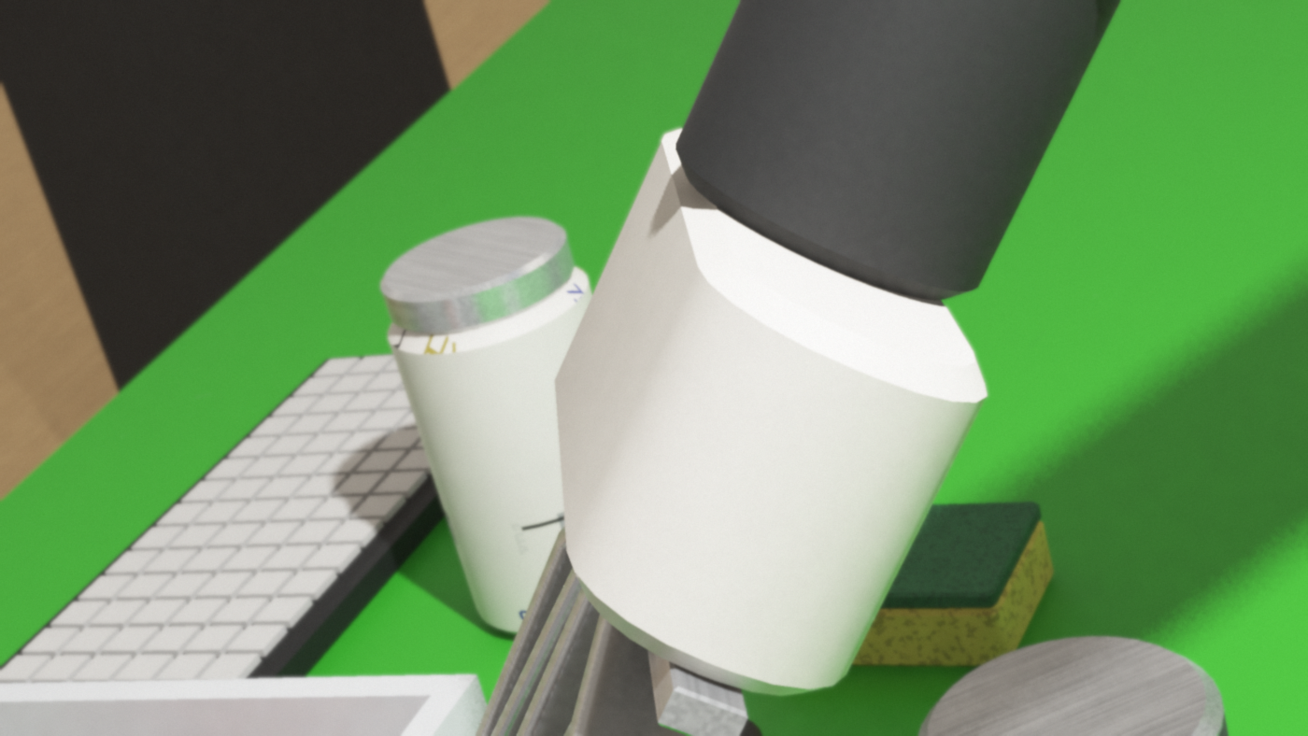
1. What's the camera depth reading for the keyboard located at (259, 546)? In centimetres, please. Leave out the unit.
94.1
2. I need the actual distance from the spot at pixel (1008, 273) to the keyboard located at (259, 546), not the on-screen one. In centimetres, please. Leave out the unit.
34.2
3. Depth-wise, the spot at pixel (23, 675) or the spot at pixel (646, 706): which comes first?
spot at pixel (646, 706)
4. i need the depth for the jar located at (490, 391)
In centimetres, please. Leave out the unit.
80.2
5. How far do you reckon the spot at pixel (1183, 725) is from the jar located at (490, 391)? In centimetres, please. Leave out the unit.
26.8
